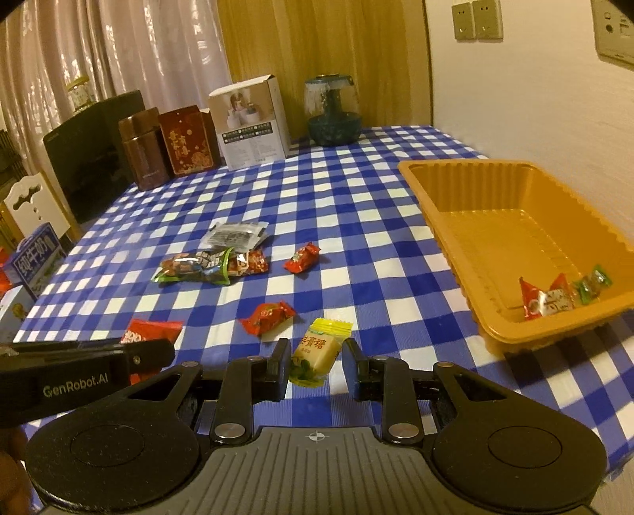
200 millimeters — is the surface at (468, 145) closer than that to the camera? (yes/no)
No

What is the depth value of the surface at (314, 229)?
368 millimeters

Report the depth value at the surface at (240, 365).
88 millimeters

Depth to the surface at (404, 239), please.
324 millimeters

